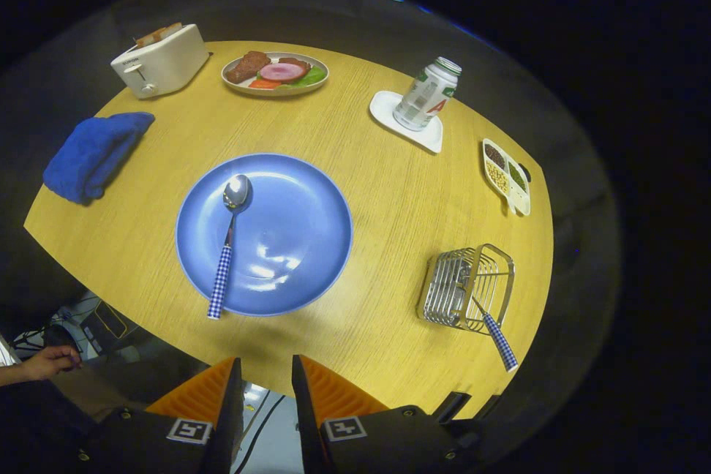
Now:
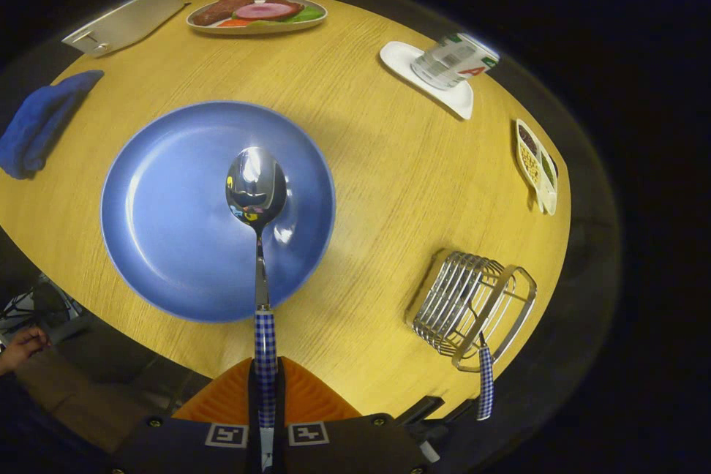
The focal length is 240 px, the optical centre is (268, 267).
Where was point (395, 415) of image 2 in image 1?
[426, 411]
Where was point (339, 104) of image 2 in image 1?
[344, 157]
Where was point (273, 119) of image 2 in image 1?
[302, 170]
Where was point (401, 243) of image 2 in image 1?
[402, 254]
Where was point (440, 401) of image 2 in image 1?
[466, 396]
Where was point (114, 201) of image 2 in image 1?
[184, 225]
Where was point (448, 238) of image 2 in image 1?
[437, 247]
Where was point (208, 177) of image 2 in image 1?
[258, 211]
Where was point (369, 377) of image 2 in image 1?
[397, 372]
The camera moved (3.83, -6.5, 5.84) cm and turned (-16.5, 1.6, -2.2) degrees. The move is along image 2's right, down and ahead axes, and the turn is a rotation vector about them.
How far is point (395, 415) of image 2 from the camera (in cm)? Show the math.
In image 1: (426, 411)
Lens distortion: too large to triangulate
Depth by eye ≈ 26.3 cm
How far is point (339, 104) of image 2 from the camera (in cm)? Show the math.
In image 1: (344, 157)
Lens distortion: too large to triangulate
Depth by eye ≈ 17.9 cm
